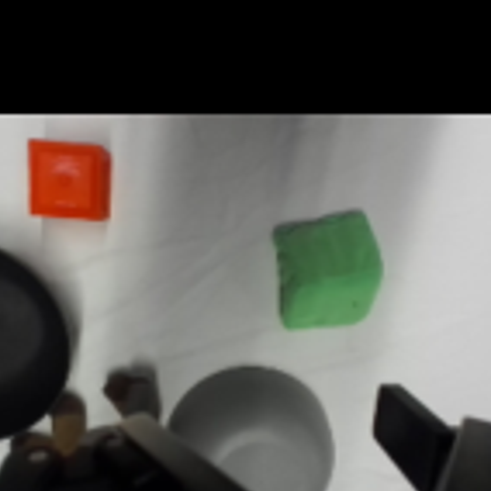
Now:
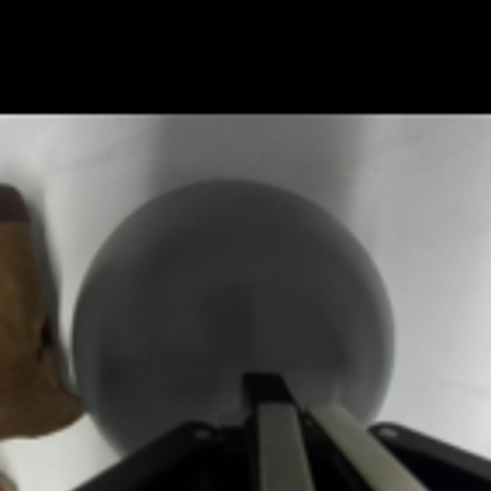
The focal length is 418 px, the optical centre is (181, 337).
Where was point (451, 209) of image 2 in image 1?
[370, 384]
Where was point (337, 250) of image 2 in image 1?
[303, 418]
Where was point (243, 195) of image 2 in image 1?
[259, 384]
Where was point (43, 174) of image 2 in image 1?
[156, 362]
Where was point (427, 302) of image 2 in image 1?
[356, 429]
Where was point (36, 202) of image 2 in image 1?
[151, 374]
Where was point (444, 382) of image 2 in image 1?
[365, 470]
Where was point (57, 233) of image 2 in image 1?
[160, 389]
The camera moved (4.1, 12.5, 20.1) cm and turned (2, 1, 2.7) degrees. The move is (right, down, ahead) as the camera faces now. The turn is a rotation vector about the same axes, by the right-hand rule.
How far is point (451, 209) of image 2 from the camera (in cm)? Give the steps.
Match in image 1: (370, 384)
Lens distortion: small
Corrected for the turn = (370, 384) rotated by (-2, -1, -2.7) degrees = (364, 390)
Parallax in y = 390 - 209 = 181 px
Pixels from centre = 390 - 337 = 53 px
Depth = (focal length · move down - pixels from centre · move ahead) / parallax = (418 · 12.5 - 53 · 20.1) / 181 = (5225 - 1065.3) / 181 = 4159.7 / 181 = 23.0 cm
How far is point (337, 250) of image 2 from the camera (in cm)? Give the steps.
Match in image 1: (303, 418)
Lens distortion: small
Corrected for the turn = (303, 418) rotated by (-2, -1, -2.7) degrees = (300, 427)
Parallax in y = 427 - 250 = 177 px
Pixels from centre = 427 - 337 = 90 px
Depth = (focal length · move down - pixels from centre · move ahead) / parallax = (418 · 12.5 - 90 · 20.1) / 177 = (5225 - 1809) / 177 = 3416 / 177 = 19.3 cm
